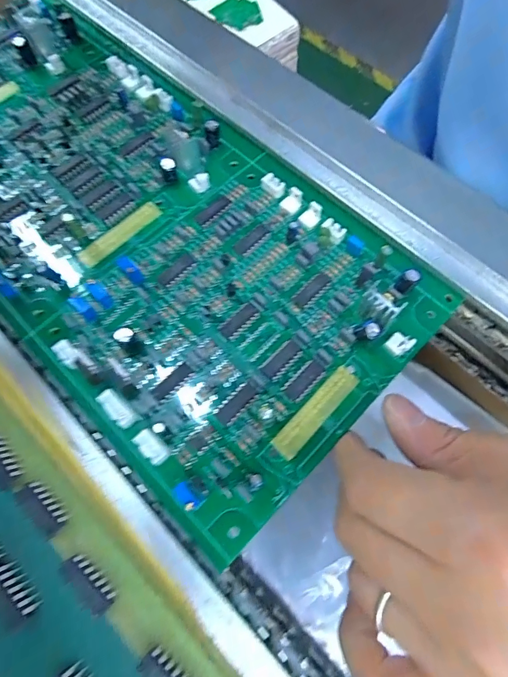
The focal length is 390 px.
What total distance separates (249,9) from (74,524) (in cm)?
78.8

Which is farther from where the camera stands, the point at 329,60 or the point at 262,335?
the point at 329,60

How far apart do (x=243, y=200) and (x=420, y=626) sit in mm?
177

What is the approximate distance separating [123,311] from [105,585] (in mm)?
103

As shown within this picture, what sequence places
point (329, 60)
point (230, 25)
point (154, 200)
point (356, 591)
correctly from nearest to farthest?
point (356, 591) → point (154, 200) → point (230, 25) → point (329, 60)

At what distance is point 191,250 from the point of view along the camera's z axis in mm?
181

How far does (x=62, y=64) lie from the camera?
0.225m

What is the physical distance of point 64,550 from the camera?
0.392 feet

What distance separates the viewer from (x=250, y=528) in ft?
0.453

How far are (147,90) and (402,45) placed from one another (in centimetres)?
165.7

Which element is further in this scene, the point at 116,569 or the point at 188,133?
the point at 188,133

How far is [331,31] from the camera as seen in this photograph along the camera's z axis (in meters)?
1.345

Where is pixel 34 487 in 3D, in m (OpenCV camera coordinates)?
(-0.072, 0.049, 0.126)

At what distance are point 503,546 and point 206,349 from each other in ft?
0.381

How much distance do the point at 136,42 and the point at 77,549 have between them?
0.262m

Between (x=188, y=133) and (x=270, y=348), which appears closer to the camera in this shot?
(x=270, y=348)

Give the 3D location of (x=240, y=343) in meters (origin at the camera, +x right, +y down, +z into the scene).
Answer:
(-0.006, 0.002, 0.165)

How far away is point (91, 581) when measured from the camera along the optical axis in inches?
4.57

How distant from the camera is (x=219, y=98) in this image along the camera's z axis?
21.0 cm

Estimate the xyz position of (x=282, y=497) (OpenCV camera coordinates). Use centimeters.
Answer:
(1.1, 5.8, 14.1)

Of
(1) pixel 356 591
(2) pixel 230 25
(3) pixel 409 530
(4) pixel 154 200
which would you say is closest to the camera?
(3) pixel 409 530

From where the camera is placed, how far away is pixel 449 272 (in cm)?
17.2

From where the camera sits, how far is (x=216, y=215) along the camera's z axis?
0.186m
